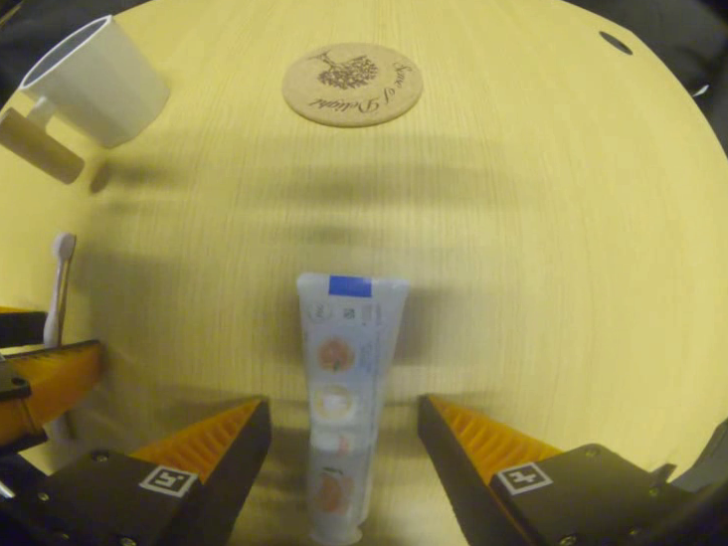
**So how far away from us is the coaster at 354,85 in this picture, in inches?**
6.5

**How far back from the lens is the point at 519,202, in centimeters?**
15.3

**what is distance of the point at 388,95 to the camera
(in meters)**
0.163

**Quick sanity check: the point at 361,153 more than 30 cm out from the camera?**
no

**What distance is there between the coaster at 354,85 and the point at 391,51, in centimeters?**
5.2

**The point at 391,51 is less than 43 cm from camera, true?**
yes

